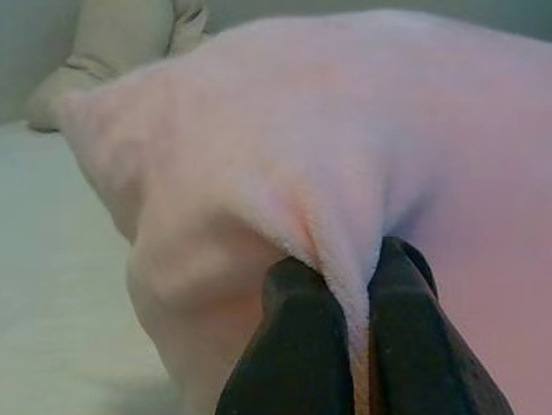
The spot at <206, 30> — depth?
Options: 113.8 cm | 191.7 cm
113.8 cm

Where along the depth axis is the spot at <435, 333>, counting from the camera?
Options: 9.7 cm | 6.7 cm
6.7 cm

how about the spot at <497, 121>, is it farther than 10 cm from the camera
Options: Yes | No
Yes

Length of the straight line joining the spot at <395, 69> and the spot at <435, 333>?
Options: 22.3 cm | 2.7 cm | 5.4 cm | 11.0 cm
11.0 cm

